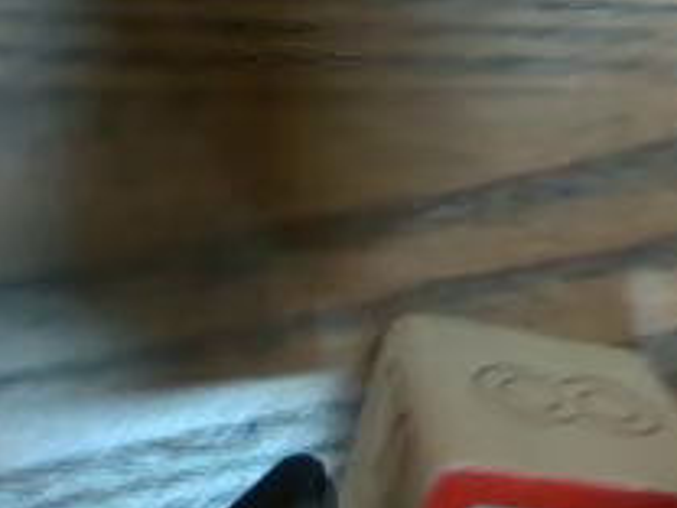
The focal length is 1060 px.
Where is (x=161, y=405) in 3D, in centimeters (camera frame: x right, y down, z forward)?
(-1.7, 1.5, 11.8)

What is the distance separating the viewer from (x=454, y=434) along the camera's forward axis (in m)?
0.089

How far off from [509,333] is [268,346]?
25mm

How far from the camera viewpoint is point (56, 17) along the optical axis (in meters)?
0.103

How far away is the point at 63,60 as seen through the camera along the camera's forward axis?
104mm

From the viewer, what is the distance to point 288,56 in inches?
4.14

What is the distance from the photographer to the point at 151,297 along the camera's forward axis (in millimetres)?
114

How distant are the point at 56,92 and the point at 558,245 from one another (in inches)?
2.06

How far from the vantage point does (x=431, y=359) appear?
0.104 m

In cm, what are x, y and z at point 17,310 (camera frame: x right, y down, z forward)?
(-3.0, 0.5, 11.3)

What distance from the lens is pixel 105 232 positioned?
0.363 feet

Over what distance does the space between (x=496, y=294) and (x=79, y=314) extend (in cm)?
4.2

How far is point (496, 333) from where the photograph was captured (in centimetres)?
11.5

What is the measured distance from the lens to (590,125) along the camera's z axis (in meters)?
0.109

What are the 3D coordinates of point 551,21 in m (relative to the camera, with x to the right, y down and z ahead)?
(0.022, -0.024, 0.105)

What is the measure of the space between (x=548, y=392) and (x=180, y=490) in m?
0.043
